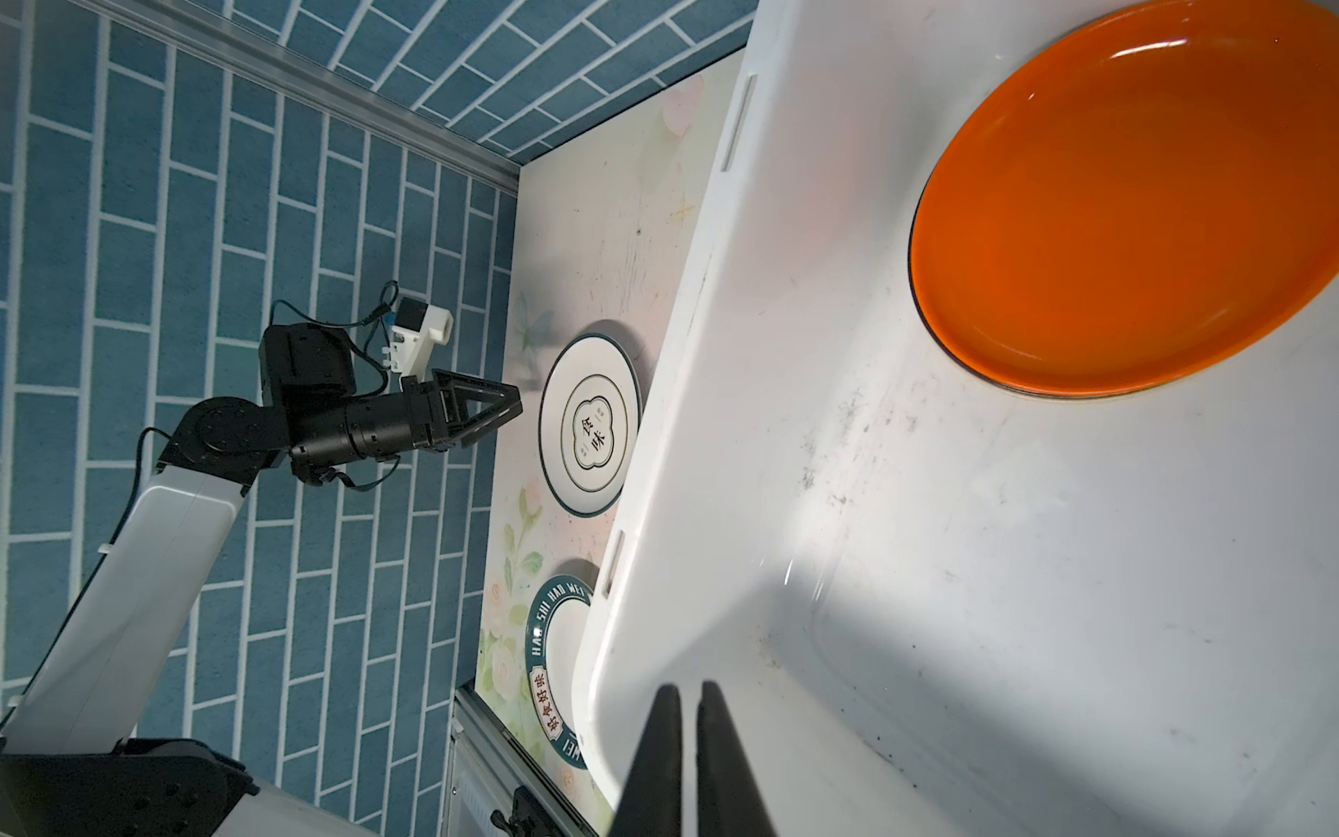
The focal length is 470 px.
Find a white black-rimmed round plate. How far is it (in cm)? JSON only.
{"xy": [593, 399], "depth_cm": 51.8}
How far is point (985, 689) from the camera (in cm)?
25.5
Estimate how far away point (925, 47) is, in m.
0.237
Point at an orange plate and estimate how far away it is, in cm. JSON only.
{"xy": [1127, 234], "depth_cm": 20.8}
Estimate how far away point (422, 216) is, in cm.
62.3
